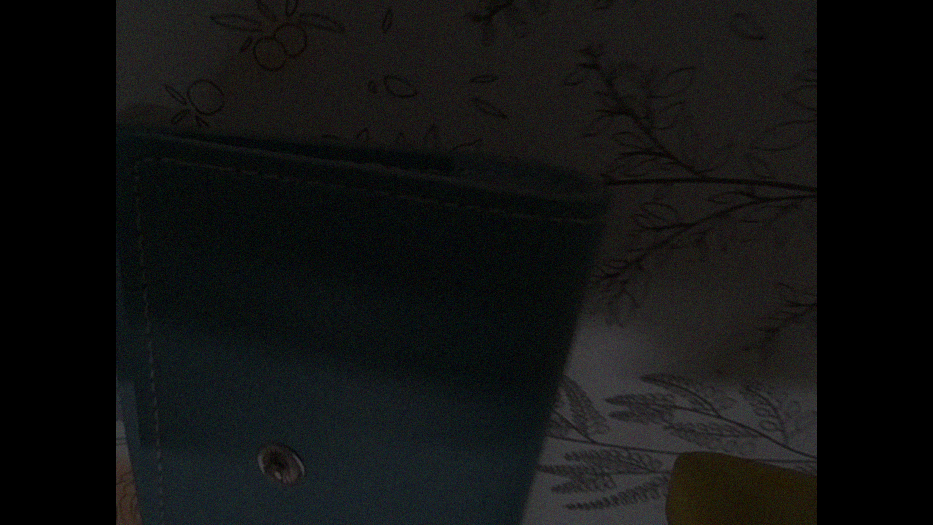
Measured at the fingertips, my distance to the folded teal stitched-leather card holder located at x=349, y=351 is 2.4 centimeters.
